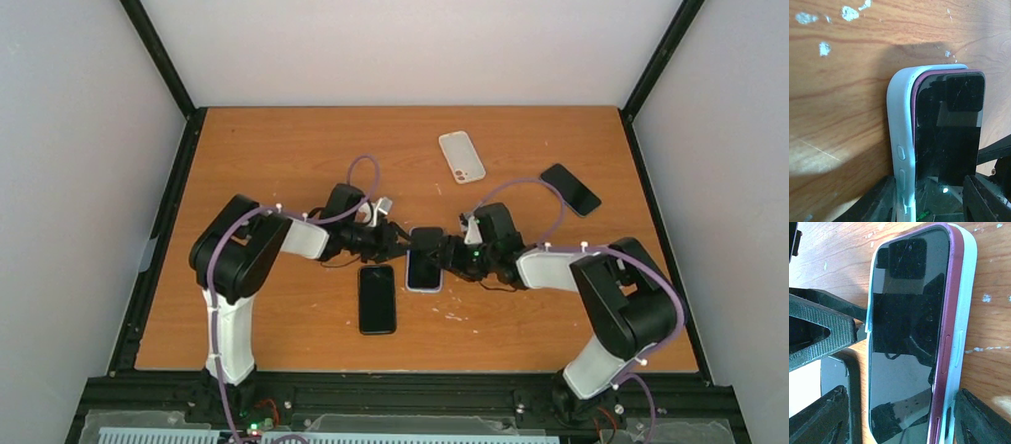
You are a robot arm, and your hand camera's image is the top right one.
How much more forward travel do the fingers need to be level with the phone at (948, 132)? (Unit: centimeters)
1
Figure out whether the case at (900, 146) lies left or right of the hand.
left
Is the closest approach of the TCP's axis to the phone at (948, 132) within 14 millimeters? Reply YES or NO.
NO
